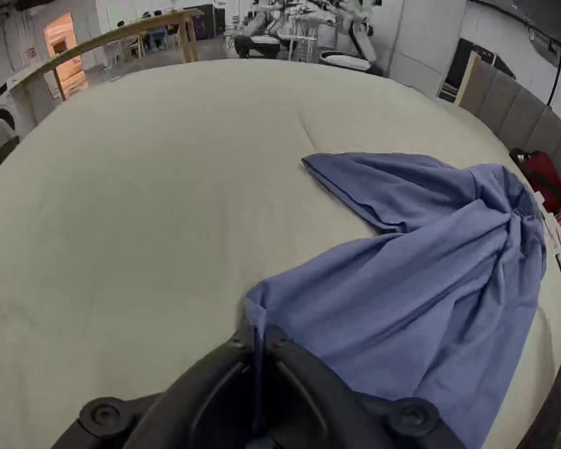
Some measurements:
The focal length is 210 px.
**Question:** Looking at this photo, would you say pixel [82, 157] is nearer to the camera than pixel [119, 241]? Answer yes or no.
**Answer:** No

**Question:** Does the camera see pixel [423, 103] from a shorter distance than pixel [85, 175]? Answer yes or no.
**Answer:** No

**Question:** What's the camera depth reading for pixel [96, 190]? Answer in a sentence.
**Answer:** I'd estimate 18.2 centimeters.

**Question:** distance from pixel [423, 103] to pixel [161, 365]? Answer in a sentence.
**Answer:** My estimate is 92.2 centimeters.

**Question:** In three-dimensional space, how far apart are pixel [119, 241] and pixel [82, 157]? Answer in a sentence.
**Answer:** My estimate is 22.1 centimeters.

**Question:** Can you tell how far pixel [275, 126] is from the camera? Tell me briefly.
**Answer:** Roughly 28.5 centimeters.

